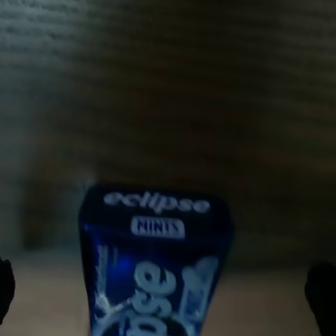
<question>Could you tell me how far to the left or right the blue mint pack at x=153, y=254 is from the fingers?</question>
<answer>0.2 cm left</answer>
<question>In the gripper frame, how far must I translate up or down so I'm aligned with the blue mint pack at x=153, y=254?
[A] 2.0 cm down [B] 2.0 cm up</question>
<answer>[B]</answer>
